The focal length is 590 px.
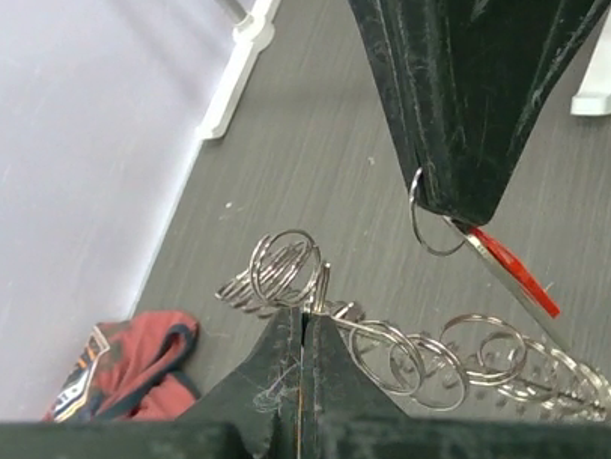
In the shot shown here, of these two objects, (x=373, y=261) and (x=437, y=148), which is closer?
(x=437, y=148)

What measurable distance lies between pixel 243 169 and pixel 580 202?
16.83 inches

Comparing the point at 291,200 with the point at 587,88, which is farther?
the point at 291,200

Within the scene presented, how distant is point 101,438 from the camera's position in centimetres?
3.4

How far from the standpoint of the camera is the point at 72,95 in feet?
2.430

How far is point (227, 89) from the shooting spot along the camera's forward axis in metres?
0.845

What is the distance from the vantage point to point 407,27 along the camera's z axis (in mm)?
100

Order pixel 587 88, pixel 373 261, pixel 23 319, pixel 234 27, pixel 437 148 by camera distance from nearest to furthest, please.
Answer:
pixel 437 148 < pixel 587 88 < pixel 373 261 < pixel 23 319 < pixel 234 27

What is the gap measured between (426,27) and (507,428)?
3.05 inches

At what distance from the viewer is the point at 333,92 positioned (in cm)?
74.0

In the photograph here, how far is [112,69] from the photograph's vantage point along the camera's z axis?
779mm

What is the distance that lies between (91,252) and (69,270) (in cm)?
3.6

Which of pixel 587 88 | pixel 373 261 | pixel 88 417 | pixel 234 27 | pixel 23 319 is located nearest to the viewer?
pixel 587 88

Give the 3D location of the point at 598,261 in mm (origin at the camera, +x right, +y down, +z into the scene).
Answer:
(232, 25, 463)

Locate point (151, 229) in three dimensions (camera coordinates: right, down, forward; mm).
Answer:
(-216, 1, 828)

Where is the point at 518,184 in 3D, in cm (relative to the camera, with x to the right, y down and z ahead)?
(19.3, -4.1, 53.5)

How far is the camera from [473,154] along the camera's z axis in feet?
0.350

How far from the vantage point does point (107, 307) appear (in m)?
0.790

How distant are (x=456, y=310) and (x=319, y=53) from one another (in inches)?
16.68

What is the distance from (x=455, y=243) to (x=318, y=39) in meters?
0.390

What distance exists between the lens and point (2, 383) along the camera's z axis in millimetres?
692

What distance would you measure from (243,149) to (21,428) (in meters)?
0.774

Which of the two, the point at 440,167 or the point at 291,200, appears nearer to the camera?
the point at 440,167
